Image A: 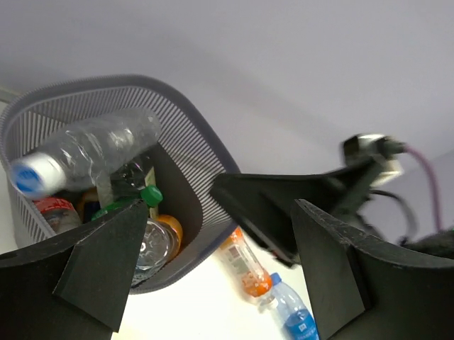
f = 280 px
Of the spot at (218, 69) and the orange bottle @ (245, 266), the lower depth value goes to the spot at (218, 69).
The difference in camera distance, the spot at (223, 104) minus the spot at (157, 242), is 32.7 cm.
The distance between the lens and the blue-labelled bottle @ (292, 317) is 66.8 cm.
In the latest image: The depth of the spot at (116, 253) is 11.0 cm.
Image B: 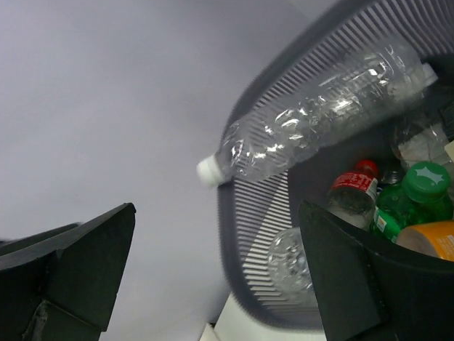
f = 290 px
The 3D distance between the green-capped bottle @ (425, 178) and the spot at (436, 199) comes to 2.0 cm.
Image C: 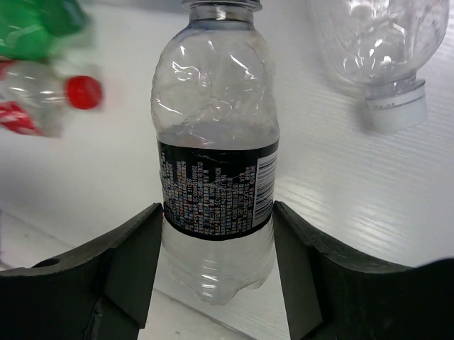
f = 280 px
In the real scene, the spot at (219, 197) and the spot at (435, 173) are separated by 17.1 cm, point to point.
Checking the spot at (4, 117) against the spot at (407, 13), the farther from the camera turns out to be the spot at (4, 117).
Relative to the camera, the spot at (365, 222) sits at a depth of 22.2 cm.
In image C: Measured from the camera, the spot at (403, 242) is 21.7 cm away.
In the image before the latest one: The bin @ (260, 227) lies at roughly 30.0 cm from the camera.
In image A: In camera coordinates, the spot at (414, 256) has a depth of 7.1 cm.
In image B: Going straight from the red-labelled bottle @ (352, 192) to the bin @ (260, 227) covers 12.5 cm.
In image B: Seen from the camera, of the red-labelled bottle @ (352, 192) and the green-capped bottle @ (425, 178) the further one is the red-labelled bottle.
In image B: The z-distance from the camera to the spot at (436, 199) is 23.4 cm.
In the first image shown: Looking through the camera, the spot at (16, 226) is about 37.1 cm away.
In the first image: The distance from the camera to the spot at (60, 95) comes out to 30.0 cm.
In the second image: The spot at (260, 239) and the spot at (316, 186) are 12.5 cm apart.
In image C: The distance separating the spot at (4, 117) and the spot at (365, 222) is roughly 32.7 cm.
